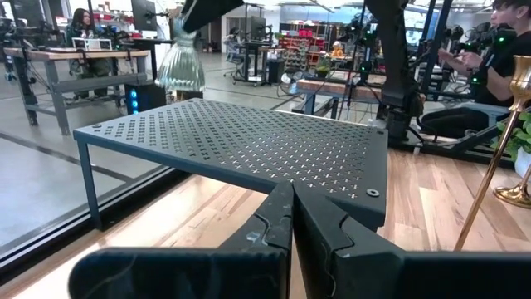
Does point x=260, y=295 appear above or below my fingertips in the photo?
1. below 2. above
1
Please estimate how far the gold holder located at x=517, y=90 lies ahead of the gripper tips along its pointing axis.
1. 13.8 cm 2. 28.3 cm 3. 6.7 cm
1
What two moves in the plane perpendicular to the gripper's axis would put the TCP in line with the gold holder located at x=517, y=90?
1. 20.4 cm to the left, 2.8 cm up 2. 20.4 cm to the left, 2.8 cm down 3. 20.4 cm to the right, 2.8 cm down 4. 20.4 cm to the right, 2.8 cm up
4
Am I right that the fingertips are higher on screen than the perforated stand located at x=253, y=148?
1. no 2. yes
1
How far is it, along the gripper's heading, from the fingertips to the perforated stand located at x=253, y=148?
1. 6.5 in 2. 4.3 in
1
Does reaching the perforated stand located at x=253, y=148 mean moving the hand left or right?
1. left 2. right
1
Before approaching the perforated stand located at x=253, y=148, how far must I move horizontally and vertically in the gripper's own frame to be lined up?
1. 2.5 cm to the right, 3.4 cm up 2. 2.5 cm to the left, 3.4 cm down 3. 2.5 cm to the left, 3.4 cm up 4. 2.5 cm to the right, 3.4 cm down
2
